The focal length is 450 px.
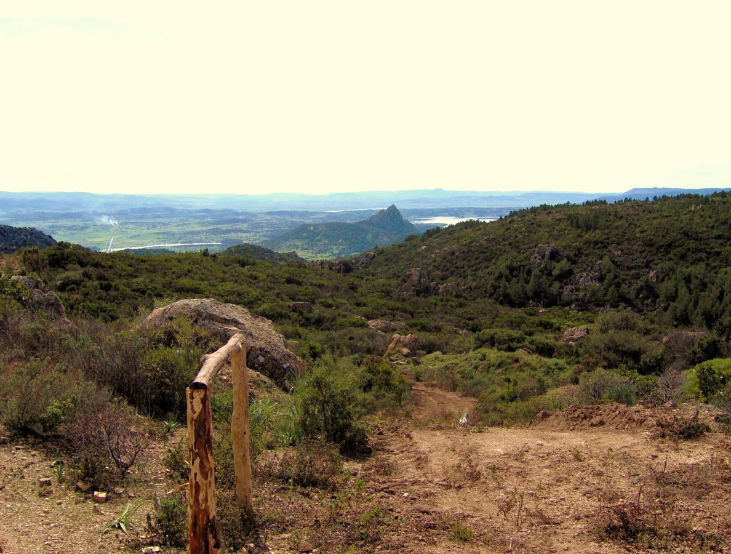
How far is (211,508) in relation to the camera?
9.25 ft

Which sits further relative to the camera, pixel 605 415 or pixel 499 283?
pixel 499 283

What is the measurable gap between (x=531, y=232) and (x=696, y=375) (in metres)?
40.4

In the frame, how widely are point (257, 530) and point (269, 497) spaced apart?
62cm

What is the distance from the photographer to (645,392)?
810 cm

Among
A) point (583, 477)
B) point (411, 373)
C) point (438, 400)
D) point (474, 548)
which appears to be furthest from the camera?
point (411, 373)

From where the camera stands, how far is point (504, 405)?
9820 millimetres

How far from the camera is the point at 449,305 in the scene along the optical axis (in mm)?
32875

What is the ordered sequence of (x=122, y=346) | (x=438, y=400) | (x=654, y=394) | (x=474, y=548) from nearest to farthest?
(x=474, y=548), (x=122, y=346), (x=654, y=394), (x=438, y=400)

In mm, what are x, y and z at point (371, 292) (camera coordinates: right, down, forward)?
(447, 1152, 34250)

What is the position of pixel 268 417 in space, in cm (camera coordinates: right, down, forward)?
(-138, 200, 639)

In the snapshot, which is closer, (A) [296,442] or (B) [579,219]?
(A) [296,442]

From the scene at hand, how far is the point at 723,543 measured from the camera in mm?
3629

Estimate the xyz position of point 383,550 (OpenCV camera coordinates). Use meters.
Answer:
(0.15, 2.27, 3.71)

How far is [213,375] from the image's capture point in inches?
126

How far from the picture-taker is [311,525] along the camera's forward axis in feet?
13.2

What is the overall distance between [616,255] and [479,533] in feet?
127

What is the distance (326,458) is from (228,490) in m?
1.32

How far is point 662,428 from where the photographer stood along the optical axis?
6.15 metres

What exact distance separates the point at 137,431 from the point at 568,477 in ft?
16.1

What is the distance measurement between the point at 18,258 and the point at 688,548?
1114 inches

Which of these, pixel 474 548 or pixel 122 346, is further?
pixel 122 346

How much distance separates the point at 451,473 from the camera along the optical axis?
5395 mm
